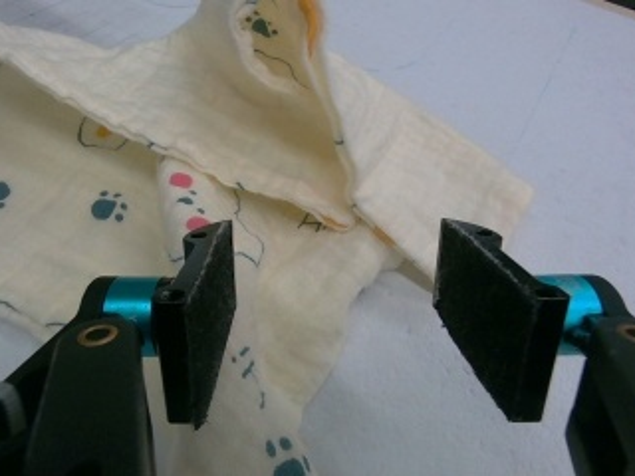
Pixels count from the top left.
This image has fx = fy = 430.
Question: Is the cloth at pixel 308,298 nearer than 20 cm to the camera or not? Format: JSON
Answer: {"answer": true}

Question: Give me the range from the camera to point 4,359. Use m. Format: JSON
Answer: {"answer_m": 0.130}

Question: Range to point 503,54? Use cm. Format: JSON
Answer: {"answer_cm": 27.6}

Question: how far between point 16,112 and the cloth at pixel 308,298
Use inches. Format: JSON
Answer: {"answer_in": 6.0}

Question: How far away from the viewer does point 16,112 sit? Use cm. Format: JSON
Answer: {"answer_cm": 17.9}

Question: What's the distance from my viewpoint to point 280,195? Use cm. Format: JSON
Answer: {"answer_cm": 16.1}

